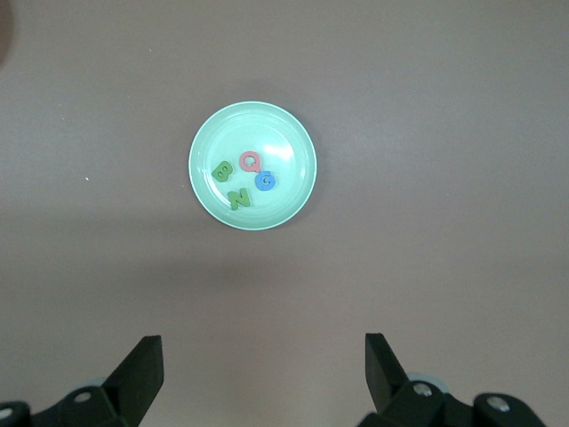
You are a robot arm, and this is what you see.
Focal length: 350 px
Measured sideways from the fingers, the position of the green plate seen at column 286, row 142 is 1.5 cm right.
The axial distance from the jaws to the green plate is 40.2 cm.
